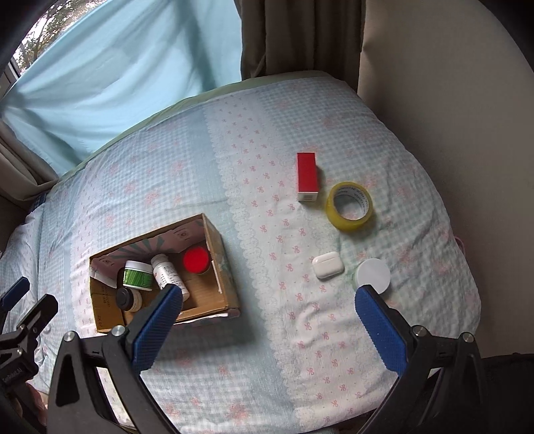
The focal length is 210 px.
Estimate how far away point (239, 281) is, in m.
0.39
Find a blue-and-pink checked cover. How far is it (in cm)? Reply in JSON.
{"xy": [267, 350], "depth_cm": 33.2}
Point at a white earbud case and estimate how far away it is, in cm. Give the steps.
Pixel: (328, 265)
Endpoints: (313, 271), (341, 260)
Apparent size = sqrt((341 - 313)**2 + (271 - 260)**2) = 30 px
Actual size ~ 5.7 cm
Distance = focal length * actual size / apparent size = 210 * 5.7 / 30 = 39.9 cm
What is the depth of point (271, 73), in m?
0.64
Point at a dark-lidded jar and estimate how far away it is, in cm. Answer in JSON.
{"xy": [128, 299], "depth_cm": 33.9}
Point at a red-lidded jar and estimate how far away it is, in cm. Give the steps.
Pixel: (196, 260)
Endpoints: (194, 245), (197, 274)
Apparent size = sqrt((197 - 194)**2 + (274 - 245)**2) = 29 px
Actual size ~ 5.5 cm
Distance = focal length * actual size / apparent size = 210 * 5.5 / 29 = 39.8 cm
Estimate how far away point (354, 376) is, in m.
0.29
